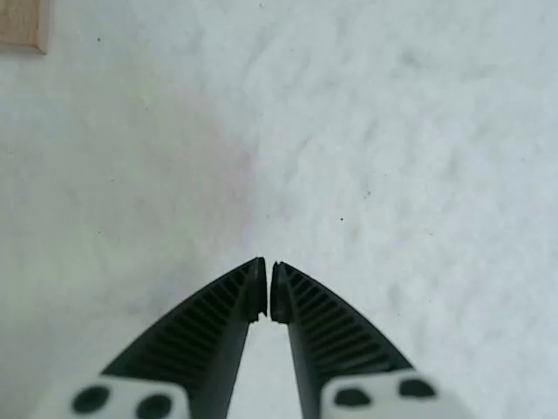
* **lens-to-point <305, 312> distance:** 104 mm
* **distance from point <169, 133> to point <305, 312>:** 88 mm
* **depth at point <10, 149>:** 143 mm
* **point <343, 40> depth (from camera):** 158 mm
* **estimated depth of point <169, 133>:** 150 mm
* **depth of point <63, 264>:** 146 mm
